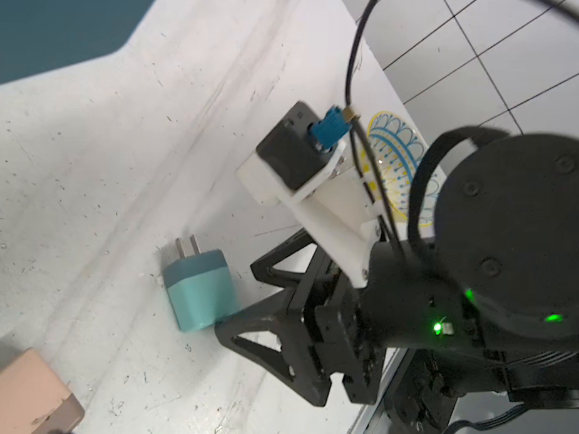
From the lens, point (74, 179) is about 26.5 centimeters away.
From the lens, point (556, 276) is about 15.2 centimeters away.
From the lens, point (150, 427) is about 25.5 centimeters away.
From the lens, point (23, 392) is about 19.4 centimeters away.
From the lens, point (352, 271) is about 23.7 centimeters away.
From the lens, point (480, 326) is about 22.2 centimeters away.
